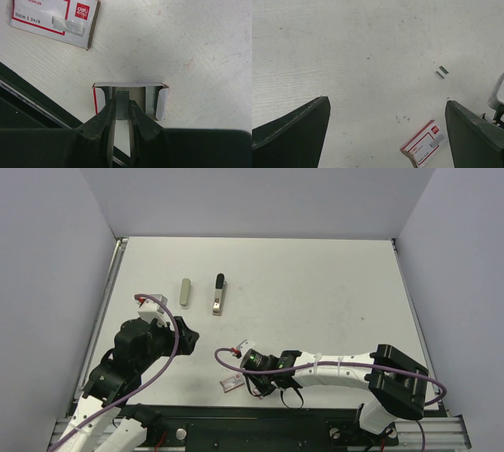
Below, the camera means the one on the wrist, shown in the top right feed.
What's the overall length of the red-and-white staple box located at (424, 144)?
Answer: 6.1 cm
Any idea how wide the red-and-white staple box located at (424, 144) is?
Answer: 4.1 cm
What distance is the red-and-white staple box located at (424, 144) from the camera at?
Answer: 35.8 cm
